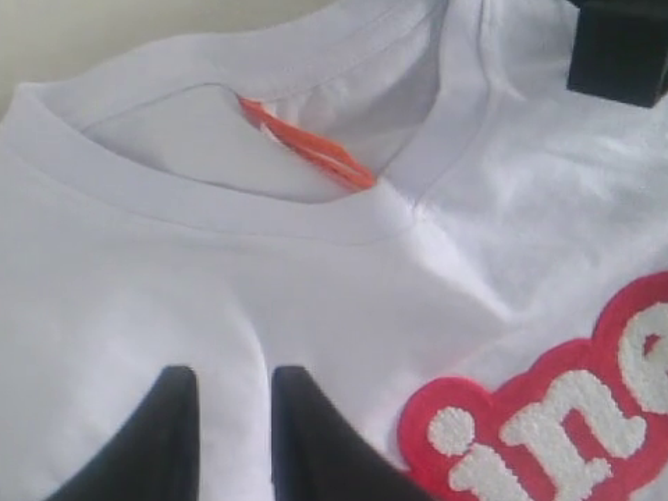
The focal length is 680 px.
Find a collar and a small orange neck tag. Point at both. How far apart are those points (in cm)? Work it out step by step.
Collar: pixel (196, 209), depth ~ 22.8 cm
Small orange neck tag: pixel (308, 142), depth ~ 23.7 cm
Gap in the image plane ~ 4.5 cm
Depth gap = 23.7 - 22.8 = 0.9 cm
Total distance = sqrt(gap in the image plane**2 + depth gap**2) = sqrt(4.5**2 + 0.9**2) = 4.6 cm
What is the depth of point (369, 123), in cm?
24.4
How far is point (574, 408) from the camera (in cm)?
26.3
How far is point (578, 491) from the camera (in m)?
0.263
